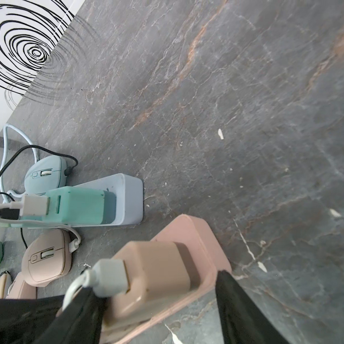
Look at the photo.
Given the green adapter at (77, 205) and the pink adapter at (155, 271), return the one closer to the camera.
The pink adapter
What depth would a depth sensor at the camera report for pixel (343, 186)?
10.7 cm
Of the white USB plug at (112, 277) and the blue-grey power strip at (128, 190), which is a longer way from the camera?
The blue-grey power strip
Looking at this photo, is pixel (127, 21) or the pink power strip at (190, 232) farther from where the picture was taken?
Pixel (127, 21)
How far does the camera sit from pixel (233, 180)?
14.2 cm
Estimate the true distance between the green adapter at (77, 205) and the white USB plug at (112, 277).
7.9 cm
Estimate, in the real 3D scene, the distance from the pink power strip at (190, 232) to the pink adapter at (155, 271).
4.1 cm
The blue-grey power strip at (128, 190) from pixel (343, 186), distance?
14.6 cm
